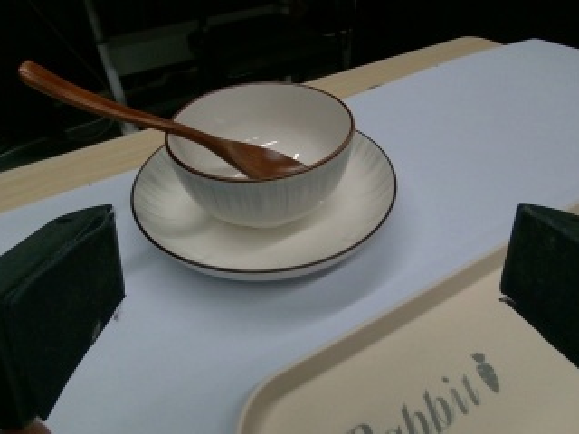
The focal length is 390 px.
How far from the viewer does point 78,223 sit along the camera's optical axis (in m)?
0.082

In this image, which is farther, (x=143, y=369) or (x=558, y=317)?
(x=143, y=369)

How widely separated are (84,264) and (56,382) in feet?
0.071

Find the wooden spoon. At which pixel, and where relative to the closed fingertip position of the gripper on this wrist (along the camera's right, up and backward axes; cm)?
(163, 123), offset (-8.3, 5.7, -11.9)

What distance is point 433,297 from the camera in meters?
0.220

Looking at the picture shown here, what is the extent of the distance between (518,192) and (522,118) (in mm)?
124

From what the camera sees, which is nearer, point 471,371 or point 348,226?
point 471,371

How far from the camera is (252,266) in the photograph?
242mm

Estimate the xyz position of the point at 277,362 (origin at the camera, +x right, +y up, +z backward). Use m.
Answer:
(-0.006, -0.075, -0.203)

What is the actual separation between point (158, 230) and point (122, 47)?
1.412m

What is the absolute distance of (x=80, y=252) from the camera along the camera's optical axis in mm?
76

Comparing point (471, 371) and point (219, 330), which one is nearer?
point (471, 371)

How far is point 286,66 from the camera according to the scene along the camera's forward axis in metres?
1.114

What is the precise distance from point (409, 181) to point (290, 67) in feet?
3.000

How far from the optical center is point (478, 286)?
0.232 meters

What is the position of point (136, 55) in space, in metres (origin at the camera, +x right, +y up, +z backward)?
(-0.567, 0.601, -1.443)

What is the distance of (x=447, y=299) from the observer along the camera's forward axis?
0.225 meters

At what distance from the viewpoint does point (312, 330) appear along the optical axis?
0.711 feet
